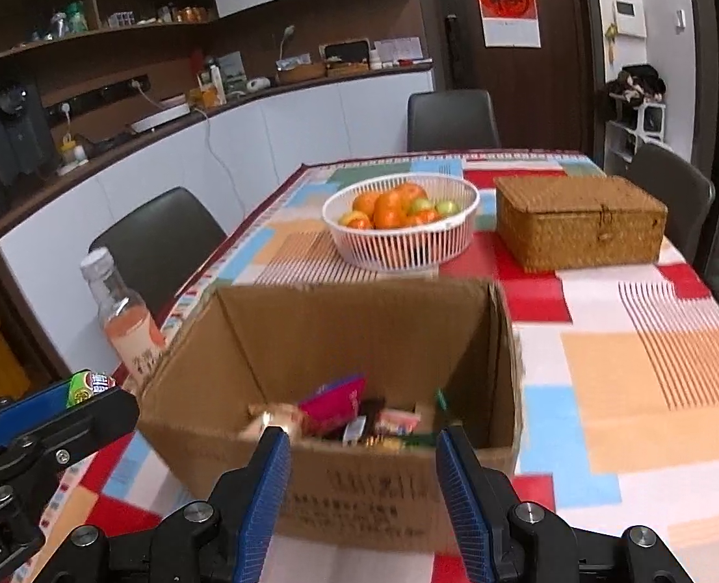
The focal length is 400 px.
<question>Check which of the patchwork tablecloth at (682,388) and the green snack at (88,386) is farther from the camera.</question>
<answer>patchwork tablecloth</answer>
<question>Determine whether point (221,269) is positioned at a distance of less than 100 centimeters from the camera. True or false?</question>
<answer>True.</answer>
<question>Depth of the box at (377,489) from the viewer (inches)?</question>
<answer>7.5</answer>
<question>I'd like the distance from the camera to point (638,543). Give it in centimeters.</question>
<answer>5.7</answer>
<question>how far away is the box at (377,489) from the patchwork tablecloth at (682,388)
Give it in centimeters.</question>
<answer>36.2</answer>
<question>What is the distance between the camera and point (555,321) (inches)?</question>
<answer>17.6</answer>
